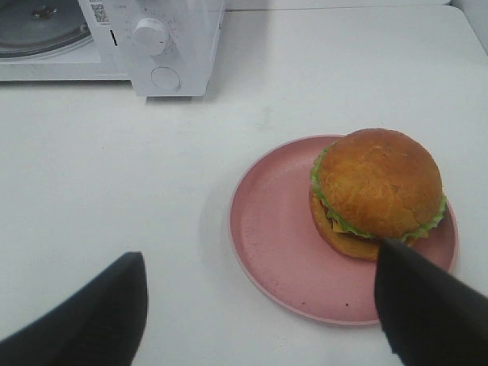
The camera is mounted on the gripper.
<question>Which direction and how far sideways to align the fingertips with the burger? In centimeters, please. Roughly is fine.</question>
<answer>10 right</answer>
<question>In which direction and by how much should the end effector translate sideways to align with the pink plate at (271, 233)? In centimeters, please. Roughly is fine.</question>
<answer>2 right</answer>
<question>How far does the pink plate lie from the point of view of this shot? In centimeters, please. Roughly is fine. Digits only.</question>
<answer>41</answer>
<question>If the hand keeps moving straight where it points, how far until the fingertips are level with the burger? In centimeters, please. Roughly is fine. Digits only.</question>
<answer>19</answer>
